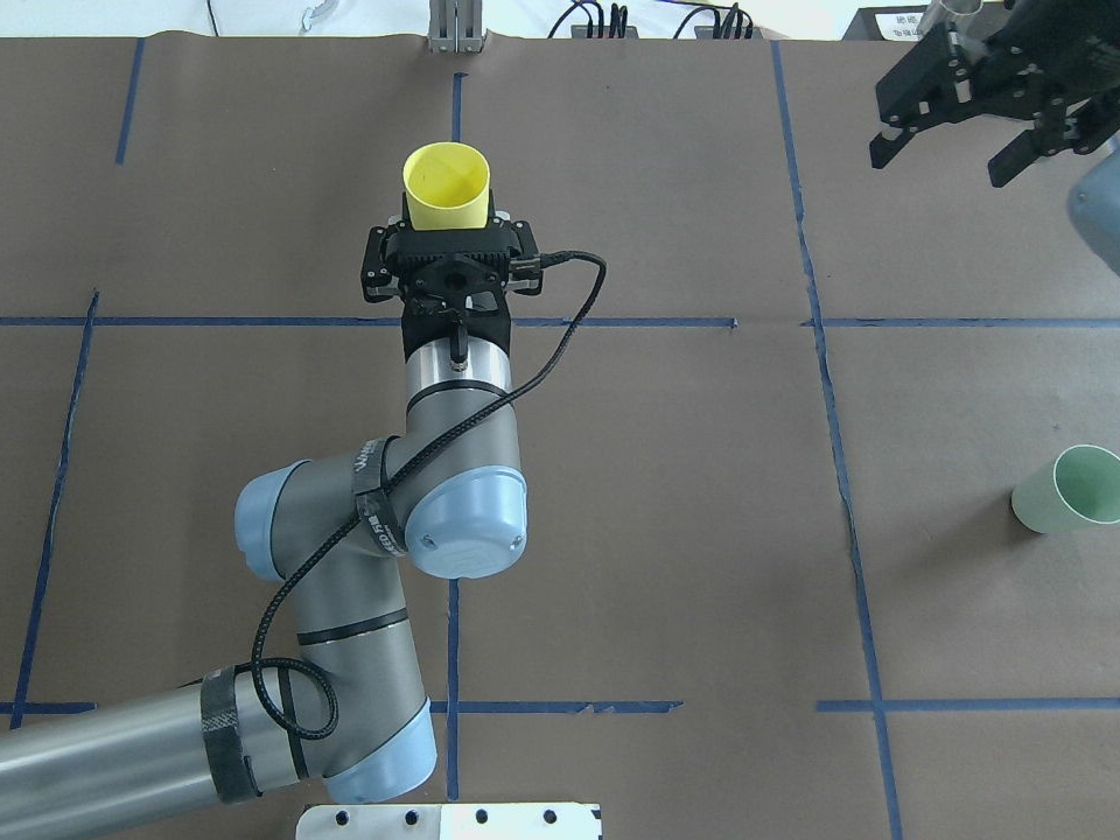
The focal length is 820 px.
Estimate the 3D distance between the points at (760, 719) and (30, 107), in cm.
106.4
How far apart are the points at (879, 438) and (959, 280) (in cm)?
22.7
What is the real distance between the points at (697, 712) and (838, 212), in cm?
58.6
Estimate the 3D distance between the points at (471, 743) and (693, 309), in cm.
50.9
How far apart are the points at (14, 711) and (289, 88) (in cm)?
75.5
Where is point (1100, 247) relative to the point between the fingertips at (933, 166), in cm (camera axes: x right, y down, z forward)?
-2.2, 9.5, -18.1
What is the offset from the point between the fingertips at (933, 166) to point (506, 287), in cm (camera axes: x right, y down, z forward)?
-29.5, 7.4, 6.4
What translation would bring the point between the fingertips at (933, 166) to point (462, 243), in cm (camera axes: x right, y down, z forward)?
-32.7, 6.3, -4.3
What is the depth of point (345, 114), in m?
0.99
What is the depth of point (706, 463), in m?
0.84
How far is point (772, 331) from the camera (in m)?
0.90
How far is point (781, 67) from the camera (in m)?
1.03
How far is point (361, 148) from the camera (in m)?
0.98
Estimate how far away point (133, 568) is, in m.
0.80
